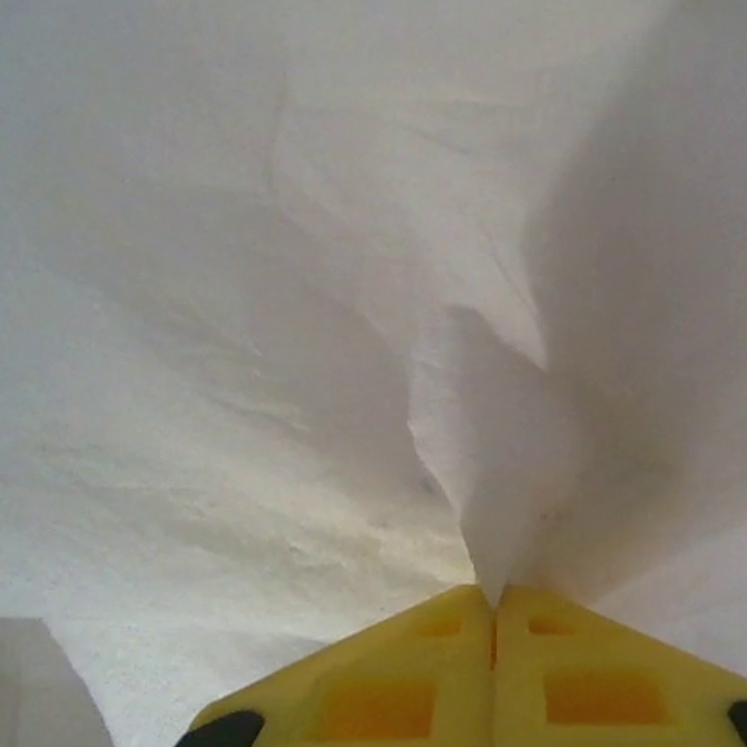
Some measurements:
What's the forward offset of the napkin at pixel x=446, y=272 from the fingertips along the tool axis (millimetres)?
Around 90 mm forward.
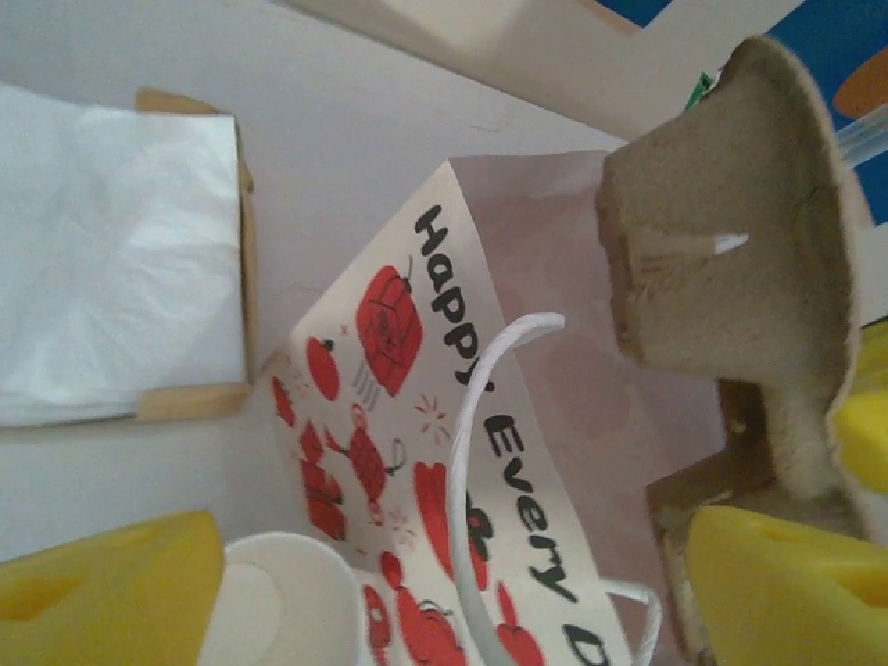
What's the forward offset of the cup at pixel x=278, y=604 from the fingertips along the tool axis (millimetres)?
Around 155 mm forward.
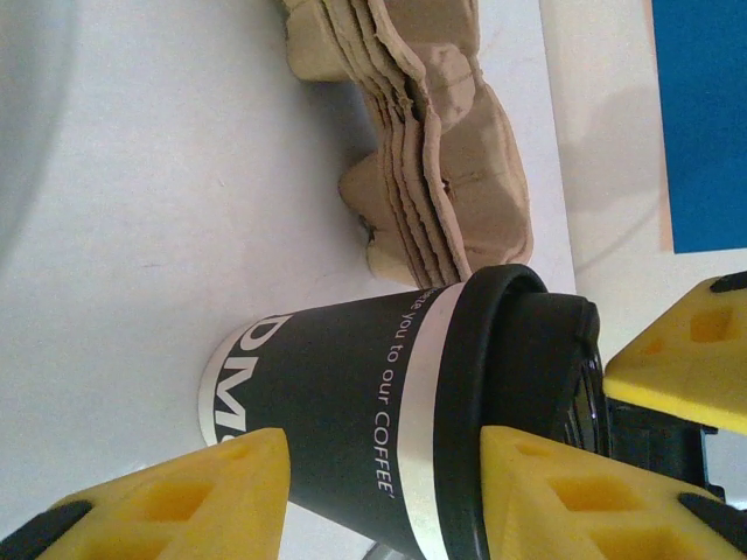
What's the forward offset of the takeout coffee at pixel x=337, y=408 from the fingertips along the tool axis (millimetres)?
Around 23 mm forward.
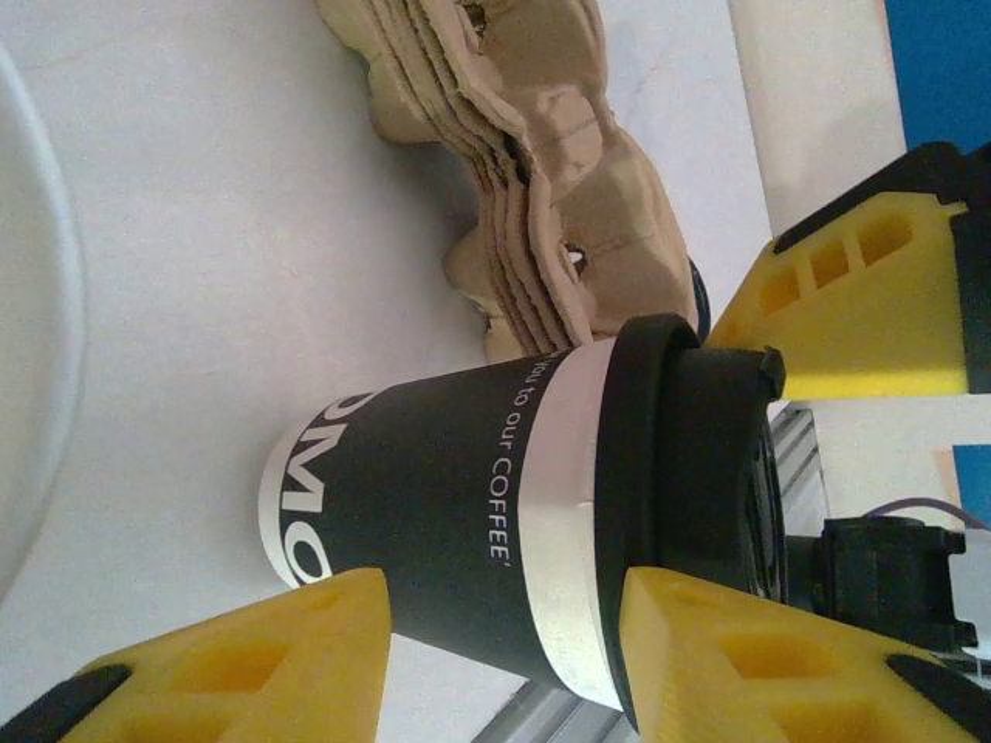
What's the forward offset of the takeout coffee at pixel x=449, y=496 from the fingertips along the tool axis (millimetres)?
Around 31 mm forward.
